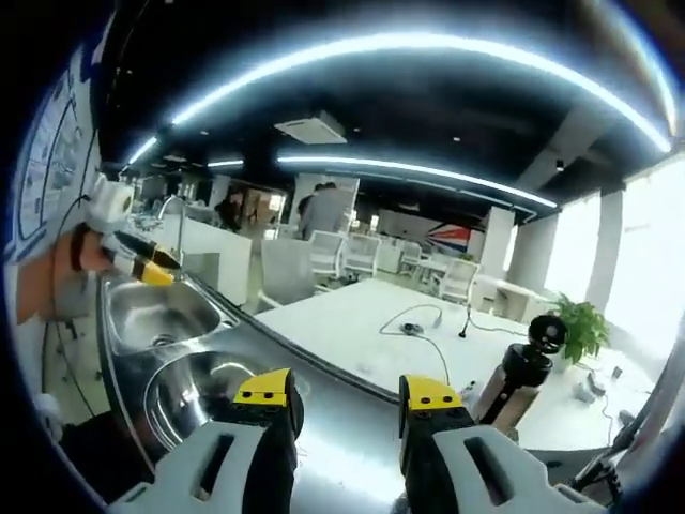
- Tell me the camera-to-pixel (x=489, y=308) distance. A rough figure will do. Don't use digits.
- Three hundred ninety-five centimetres.
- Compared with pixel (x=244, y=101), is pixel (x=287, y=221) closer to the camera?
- No.
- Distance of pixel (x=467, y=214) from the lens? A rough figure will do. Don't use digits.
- Four hundred fifty centimetres.
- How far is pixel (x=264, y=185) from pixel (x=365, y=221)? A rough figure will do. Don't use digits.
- Two hundred thirty-eight centimetres.
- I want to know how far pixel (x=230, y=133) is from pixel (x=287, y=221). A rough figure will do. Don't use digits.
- Two hundred thirty-two centimetres.
